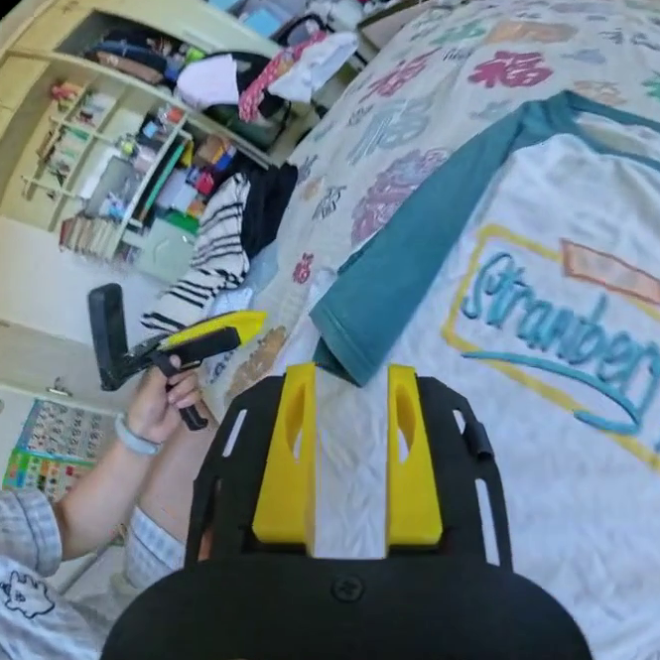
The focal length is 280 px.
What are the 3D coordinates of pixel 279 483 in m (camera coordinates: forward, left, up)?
(0.067, 0.014, -0.040)

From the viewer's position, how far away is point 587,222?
18.1 cm

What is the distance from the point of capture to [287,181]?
2.001ft

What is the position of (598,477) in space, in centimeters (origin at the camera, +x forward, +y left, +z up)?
(12.2, -19.2, -9.7)

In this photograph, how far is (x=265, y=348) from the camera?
48.0 centimetres

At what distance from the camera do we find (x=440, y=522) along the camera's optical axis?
0.053 m

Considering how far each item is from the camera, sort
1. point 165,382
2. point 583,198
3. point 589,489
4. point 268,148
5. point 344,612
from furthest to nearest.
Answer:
point 268,148
point 165,382
point 583,198
point 589,489
point 344,612

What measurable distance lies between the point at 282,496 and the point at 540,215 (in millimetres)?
308

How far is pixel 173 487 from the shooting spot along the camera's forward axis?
390mm

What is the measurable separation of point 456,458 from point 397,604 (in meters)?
0.046

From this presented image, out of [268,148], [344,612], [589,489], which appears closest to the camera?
[344,612]

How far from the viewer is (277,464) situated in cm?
7.2

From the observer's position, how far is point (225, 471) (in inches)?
2.77

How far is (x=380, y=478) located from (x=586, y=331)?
22.9 centimetres

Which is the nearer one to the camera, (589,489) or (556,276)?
(589,489)

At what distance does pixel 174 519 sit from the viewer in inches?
13.74

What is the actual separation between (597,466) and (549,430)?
49 mm

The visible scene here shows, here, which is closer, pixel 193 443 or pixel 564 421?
pixel 564 421

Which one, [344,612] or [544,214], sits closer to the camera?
[344,612]

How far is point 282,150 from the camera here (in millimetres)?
2135

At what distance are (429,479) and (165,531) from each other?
490mm

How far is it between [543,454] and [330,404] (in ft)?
0.769

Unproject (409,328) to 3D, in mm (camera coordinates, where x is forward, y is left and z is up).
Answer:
(286, -82, 4)
